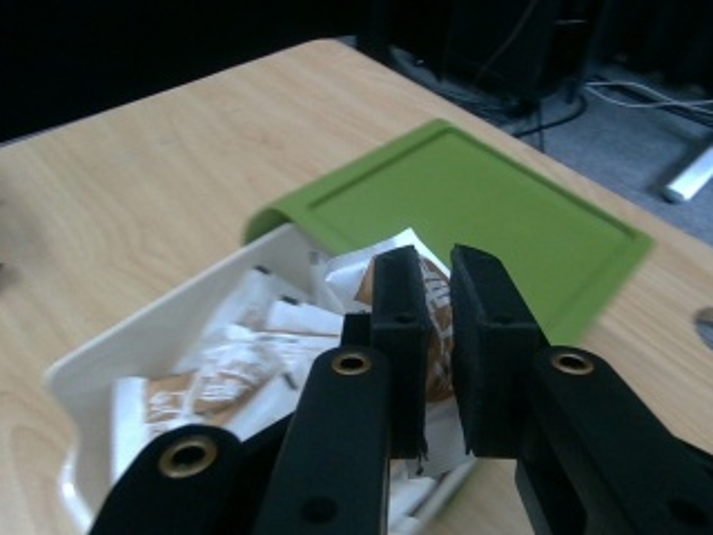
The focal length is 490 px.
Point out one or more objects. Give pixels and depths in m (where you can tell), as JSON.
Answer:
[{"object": "lid", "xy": [471, 201], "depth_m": 0.238}, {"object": "brown-and-white packet", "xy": [437, 324]}]

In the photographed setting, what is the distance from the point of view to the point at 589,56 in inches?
62.44

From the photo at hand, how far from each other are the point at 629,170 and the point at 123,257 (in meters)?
1.619

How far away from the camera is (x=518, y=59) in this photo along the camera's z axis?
4.598 feet

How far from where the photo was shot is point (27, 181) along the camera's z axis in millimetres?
424

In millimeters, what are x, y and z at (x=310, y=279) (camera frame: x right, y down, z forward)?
(-24, 7, 266)

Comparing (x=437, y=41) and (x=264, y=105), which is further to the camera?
(x=437, y=41)

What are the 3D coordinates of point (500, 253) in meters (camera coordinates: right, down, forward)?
(0.065, -0.007, 0.215)

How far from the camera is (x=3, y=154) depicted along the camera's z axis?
0.446 metres

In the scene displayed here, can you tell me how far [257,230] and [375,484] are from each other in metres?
0.191

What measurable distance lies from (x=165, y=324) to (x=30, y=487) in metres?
0.135

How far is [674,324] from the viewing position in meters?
0.345

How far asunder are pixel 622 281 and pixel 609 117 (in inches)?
72.66

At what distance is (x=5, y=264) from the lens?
1.187 feet

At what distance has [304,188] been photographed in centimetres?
23.3

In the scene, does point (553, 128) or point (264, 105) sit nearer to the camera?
point (264, 105)

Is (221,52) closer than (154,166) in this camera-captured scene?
No

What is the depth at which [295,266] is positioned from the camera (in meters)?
0.252
